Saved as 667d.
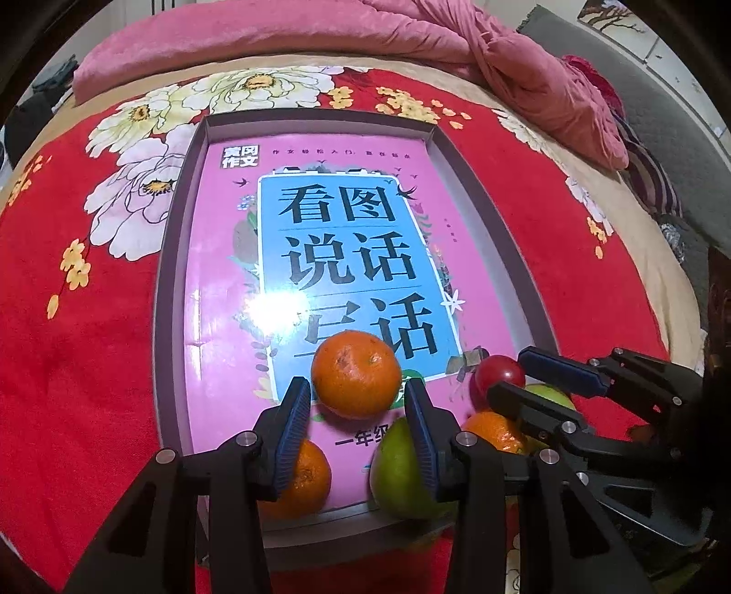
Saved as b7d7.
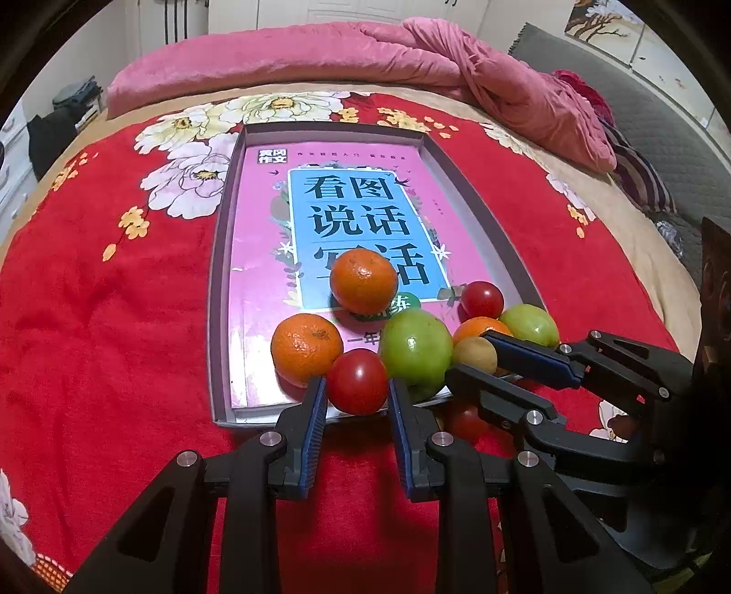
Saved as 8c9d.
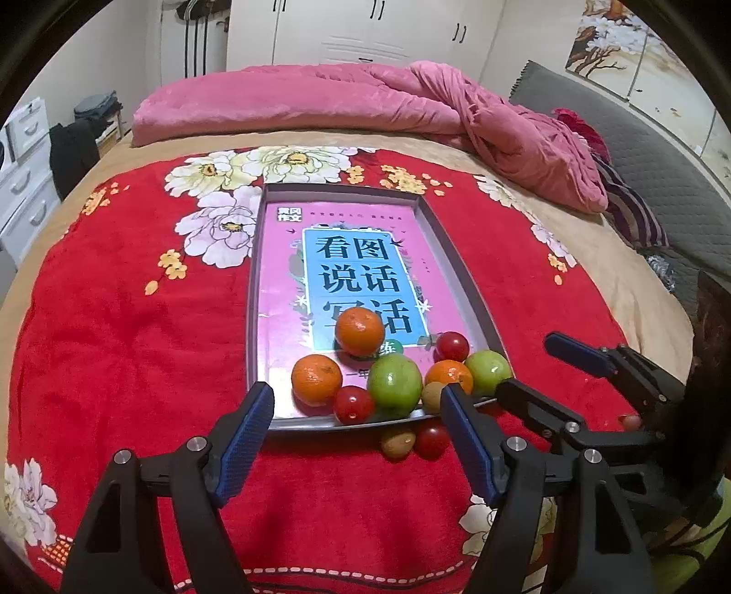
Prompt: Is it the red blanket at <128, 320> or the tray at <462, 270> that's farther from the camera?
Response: the tray

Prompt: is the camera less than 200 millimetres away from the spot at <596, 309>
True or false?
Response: false

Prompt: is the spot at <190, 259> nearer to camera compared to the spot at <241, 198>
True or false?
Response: true

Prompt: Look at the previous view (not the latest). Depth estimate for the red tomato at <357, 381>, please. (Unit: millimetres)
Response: 111 millimetres

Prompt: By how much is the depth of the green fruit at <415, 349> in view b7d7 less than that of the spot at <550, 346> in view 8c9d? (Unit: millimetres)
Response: 33 millimetres

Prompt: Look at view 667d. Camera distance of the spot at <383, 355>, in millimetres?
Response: 125 millimetres

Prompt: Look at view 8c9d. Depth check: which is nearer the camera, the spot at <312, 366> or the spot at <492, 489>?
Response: the spot at <492, 489>

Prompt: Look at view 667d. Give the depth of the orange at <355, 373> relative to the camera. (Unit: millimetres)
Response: 118 millimetres

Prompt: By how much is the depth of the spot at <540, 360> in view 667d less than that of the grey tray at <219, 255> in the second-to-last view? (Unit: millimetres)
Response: 27 millimetres

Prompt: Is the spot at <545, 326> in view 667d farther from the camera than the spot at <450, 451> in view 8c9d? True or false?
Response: false

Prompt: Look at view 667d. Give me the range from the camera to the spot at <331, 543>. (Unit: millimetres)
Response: 98 millimetres

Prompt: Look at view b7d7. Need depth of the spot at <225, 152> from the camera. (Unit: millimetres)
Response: 262 millimetres

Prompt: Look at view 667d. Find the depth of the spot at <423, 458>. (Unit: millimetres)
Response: 79 millimetres

